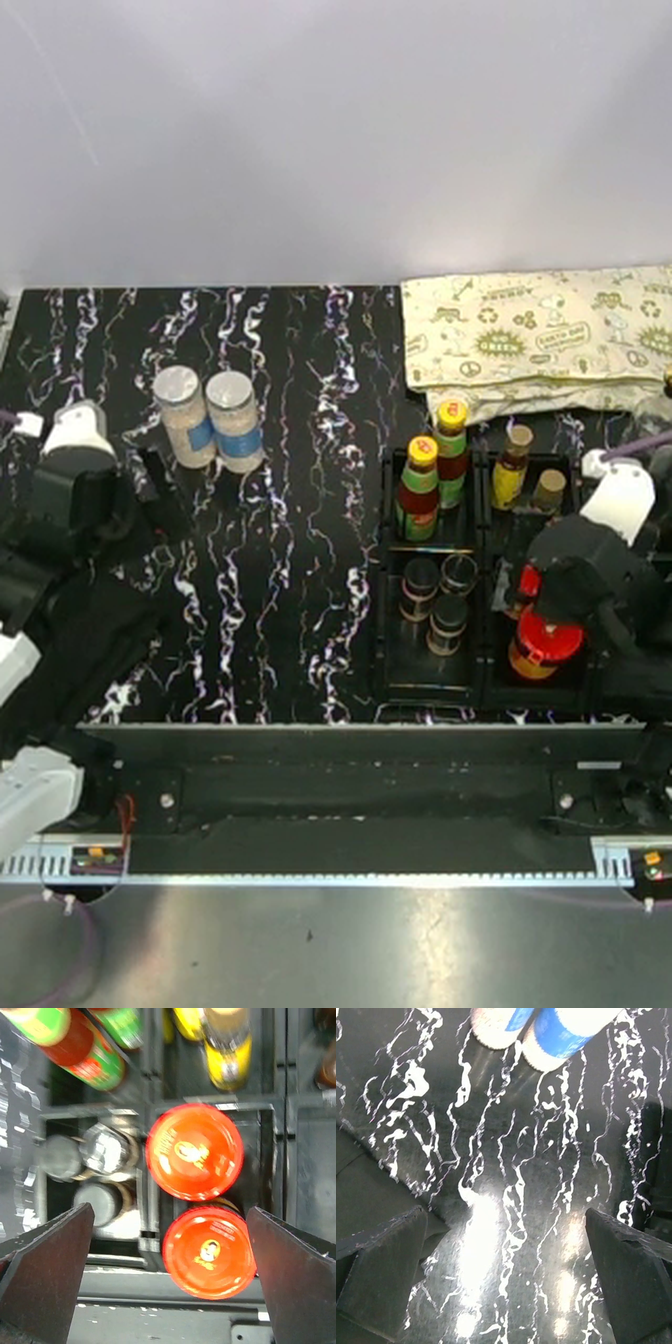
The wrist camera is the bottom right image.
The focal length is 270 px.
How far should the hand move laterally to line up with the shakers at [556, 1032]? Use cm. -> right by 4.5 centimetres
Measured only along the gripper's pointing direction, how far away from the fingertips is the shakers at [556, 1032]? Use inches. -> 8.0 inches
